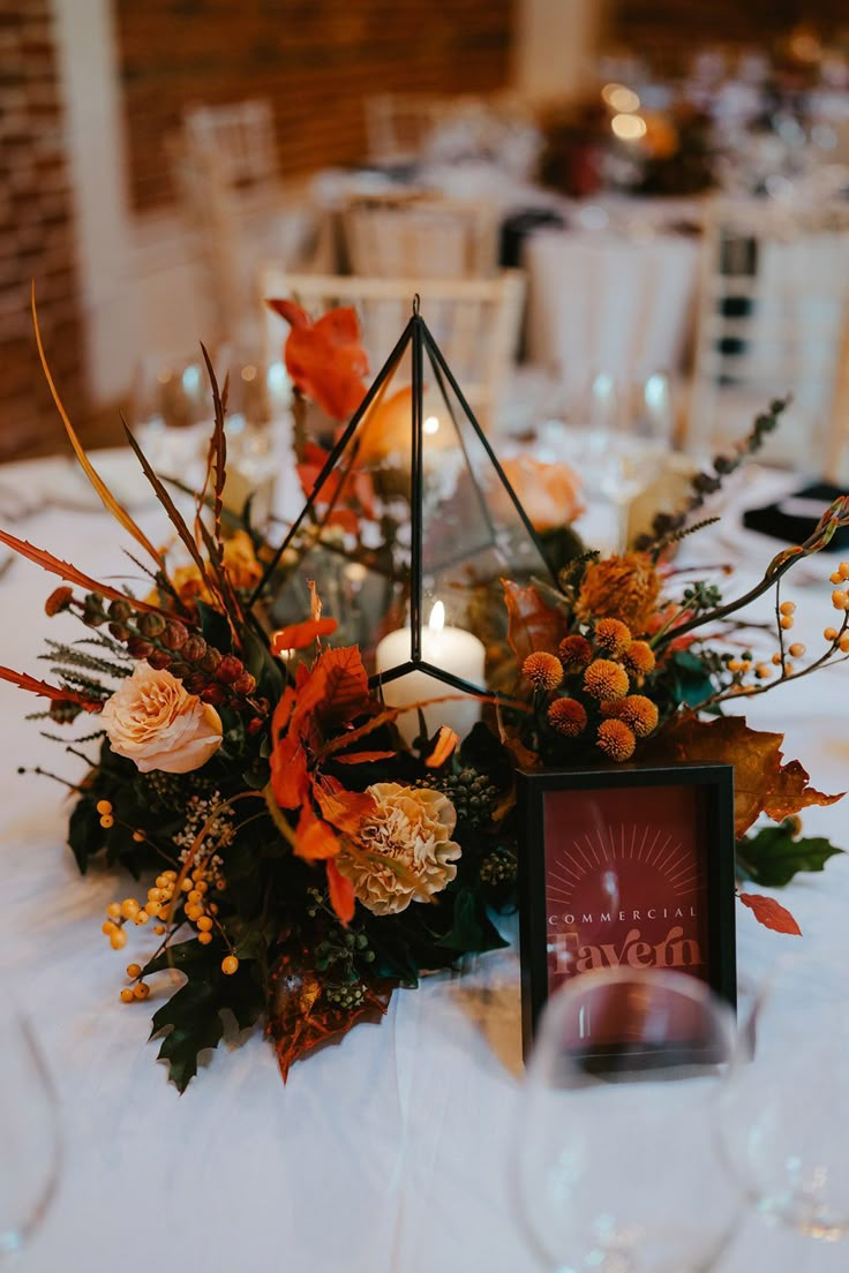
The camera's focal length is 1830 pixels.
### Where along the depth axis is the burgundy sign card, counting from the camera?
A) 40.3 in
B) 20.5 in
A) 40.3 in

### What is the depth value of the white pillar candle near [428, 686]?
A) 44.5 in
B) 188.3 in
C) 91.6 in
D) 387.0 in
A) 44.5 in

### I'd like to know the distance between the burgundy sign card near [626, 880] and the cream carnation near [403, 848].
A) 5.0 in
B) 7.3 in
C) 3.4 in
A) 5.0 in

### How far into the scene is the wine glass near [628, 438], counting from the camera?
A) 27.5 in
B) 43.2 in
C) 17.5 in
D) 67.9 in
D) 67.9 in

